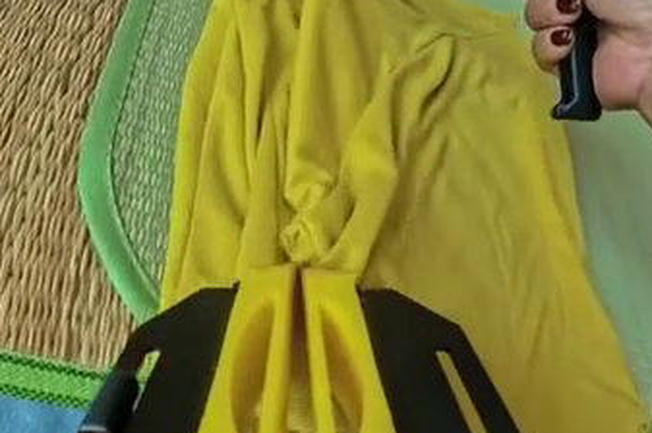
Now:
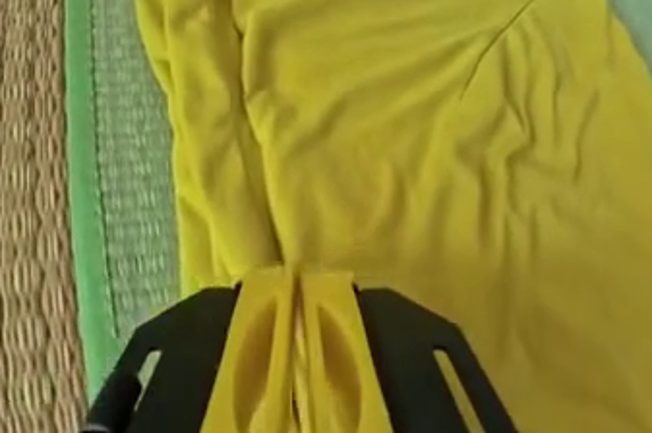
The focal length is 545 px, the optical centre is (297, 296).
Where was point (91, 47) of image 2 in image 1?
out of view
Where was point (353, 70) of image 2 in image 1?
[347, 5]
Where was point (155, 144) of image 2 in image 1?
out of view
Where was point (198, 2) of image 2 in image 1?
out of view
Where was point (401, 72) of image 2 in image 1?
[378, 22]
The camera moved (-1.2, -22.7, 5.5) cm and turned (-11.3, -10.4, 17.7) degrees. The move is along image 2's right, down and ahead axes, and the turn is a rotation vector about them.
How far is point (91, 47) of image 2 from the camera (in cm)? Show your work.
Match in image 1: out of view, so can't triangulate
Depth by eye ≈ 33.5 cm
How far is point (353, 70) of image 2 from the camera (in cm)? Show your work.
Match in image 1: (347, 5)
Lens distortion: too large to triangulate
Depth by eye ≈ 35.6 cm
